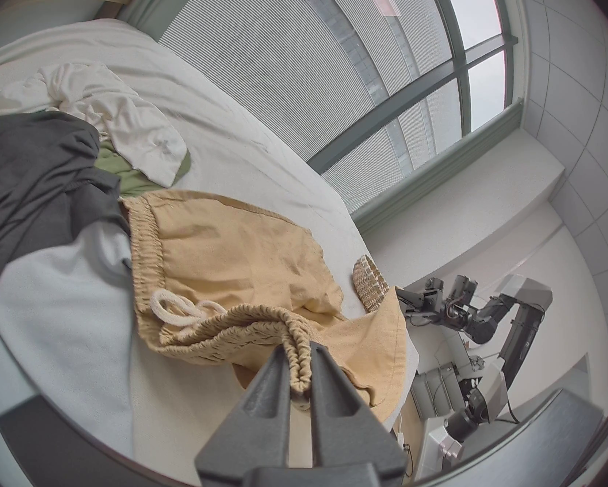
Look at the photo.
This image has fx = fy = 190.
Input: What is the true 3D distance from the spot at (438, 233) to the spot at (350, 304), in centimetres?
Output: 185.5 cm.
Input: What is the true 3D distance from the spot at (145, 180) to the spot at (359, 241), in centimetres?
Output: 115.0 cm.
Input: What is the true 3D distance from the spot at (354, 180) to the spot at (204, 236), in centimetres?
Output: 164.8 cm.
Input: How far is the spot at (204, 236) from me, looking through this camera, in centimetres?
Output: 19.6 cm.
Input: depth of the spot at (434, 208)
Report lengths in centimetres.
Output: 185.3 cm.
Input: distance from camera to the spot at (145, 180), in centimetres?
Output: 19.8 cm.
